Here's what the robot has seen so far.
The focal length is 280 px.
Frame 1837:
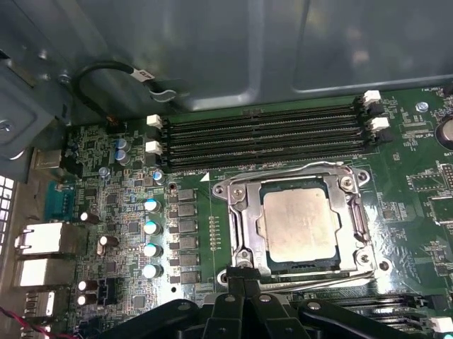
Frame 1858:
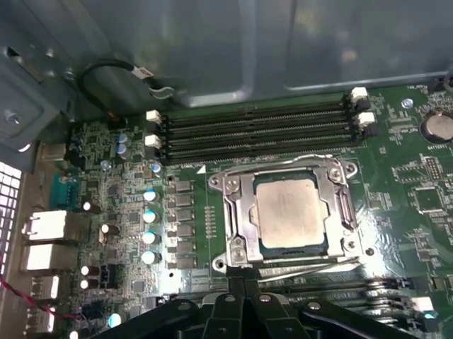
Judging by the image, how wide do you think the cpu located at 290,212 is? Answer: approximately 41 mm
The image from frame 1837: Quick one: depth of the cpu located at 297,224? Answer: approximately 171 mm
